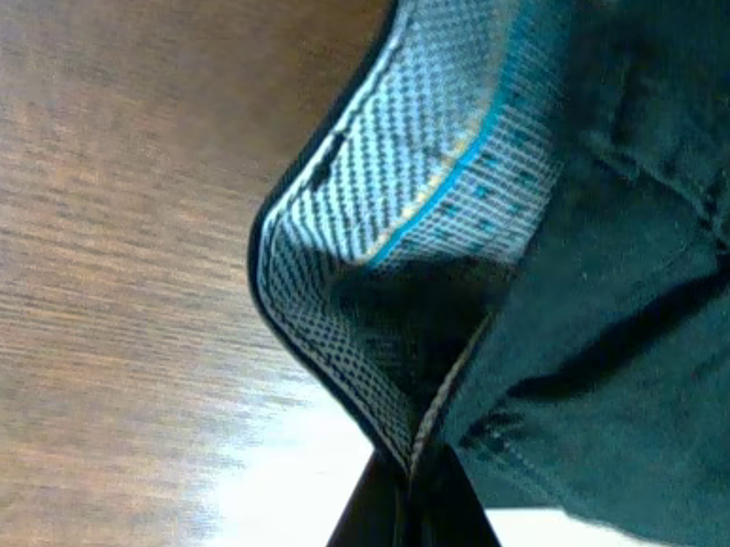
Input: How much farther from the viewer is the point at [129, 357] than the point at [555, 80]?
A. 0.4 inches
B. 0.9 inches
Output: B.
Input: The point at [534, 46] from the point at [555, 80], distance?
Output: 0.4 inches
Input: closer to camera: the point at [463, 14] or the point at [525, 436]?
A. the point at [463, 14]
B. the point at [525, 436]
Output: A.
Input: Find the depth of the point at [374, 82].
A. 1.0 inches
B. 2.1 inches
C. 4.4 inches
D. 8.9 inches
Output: C.
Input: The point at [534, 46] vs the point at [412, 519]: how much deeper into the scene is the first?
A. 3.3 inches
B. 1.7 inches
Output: B.
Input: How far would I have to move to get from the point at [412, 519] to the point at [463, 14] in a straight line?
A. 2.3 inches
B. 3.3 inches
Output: B.
